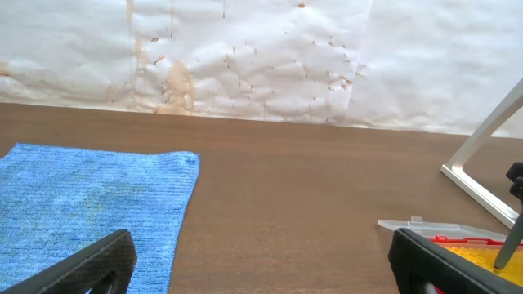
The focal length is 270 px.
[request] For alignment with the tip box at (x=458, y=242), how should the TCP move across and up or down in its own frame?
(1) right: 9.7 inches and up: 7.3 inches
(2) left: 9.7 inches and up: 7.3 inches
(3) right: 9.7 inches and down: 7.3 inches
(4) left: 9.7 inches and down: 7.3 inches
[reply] (3)
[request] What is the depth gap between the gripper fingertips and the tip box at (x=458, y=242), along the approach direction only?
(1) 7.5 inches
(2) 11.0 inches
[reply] (1)
